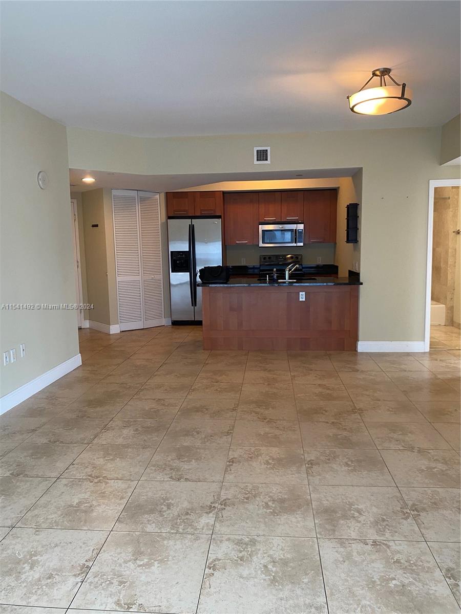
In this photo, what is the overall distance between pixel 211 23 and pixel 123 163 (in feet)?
9.45

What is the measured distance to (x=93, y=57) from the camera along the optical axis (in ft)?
9.64

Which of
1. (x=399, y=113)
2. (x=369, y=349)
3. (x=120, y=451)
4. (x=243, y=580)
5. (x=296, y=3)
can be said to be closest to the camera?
(x=243, y=580)

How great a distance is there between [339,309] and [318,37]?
10.9 feet

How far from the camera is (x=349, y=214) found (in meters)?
5.46

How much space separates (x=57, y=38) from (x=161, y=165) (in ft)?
8.73

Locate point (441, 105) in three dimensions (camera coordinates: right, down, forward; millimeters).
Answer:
(2011, -1923, 4156)

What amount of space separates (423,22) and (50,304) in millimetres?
3803

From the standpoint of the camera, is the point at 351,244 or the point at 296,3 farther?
the point at 351,244

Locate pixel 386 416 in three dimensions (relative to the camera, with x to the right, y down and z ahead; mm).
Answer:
(1215, 849, 3391)

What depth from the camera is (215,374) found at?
4582 millimetres

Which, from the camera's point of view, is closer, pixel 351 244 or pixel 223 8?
pixel 223 8

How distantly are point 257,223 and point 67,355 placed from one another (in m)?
4.10

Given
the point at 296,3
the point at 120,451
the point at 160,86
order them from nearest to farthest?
1. the point at 296,3
2. the point at 120,451
3. the point at 160,86

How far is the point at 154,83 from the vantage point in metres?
3.44

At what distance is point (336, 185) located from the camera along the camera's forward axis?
7.18 meters

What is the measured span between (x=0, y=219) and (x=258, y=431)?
2.62 metres

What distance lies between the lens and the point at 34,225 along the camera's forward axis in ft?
13.3

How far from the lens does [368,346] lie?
5.41 metres

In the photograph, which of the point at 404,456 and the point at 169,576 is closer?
the point at 169,576

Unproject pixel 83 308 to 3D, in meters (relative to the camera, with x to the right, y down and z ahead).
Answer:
(-2.47, 0.03, 7.34)

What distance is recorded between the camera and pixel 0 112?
3.51m

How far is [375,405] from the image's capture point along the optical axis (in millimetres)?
3623
